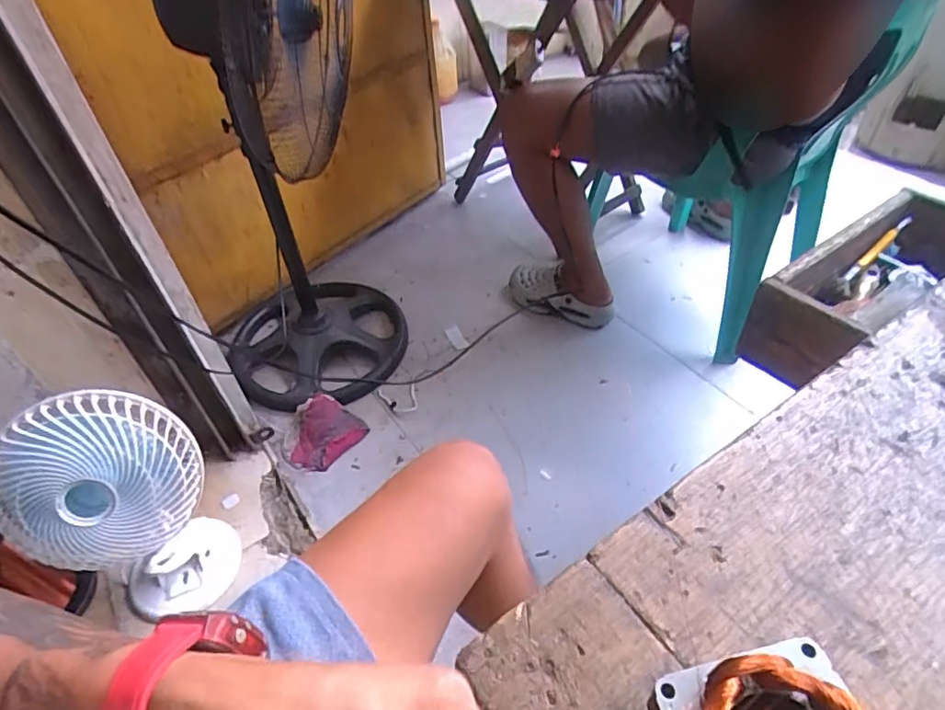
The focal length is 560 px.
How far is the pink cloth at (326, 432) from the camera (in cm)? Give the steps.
Edges: (289, 464), (345, 408)
True size across the line of sight ≈ 16.6 cm
Apparent size = √((345 − 289)² + (464 − 408)²) = 79 px
Depth = focal length × true size ÷ apparent size = 560 × 16.6 ÷ 79 = 117.7 cm
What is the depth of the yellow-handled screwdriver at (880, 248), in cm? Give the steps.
Edges: (909, 217), (845, 281)
True size across the line of sight ≈ 12.1 cm
Apparent size = √((909 − 845)² + (281 − 217)²) = 91 px
Depth = focal length × true size ÷ apparent size = 560 × 12.1 ÷ 91 = 74.5 cm
